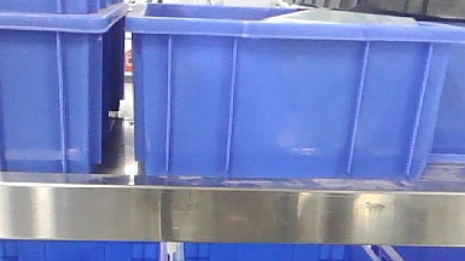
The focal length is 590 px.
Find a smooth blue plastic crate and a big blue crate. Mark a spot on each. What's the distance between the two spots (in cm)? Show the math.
Smooth blue plastic crate: pixel (125, 259), depth ≈ 158.7 cm
Big blue crate: pixel (245, 96), depth ≈ 59.6 cm
Gap across the image ≈ 31.6 cm
Depth gap = 158.7 − 59.6 = 99.1 cm
Distance = √(gap across the image² + depth gap²) = √(31.6² + 99.1²) = 104.0 cm
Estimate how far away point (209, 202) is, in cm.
57.3
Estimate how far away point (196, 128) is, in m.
0.605
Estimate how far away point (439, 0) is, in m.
0.712
